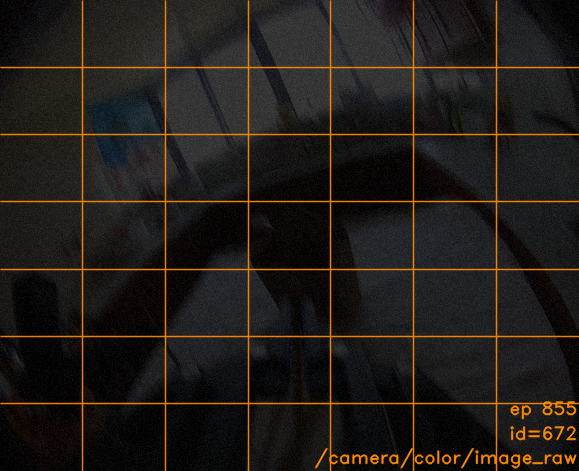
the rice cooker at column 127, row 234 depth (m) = 1.07
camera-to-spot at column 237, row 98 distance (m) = 1.73
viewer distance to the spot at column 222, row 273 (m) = 0.63
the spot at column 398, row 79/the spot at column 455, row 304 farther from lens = spot at column 398, row 79
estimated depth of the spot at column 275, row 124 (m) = 1.82
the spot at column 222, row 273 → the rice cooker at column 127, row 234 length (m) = 0.93
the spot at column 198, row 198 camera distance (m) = 1.80
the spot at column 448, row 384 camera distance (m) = 0.18
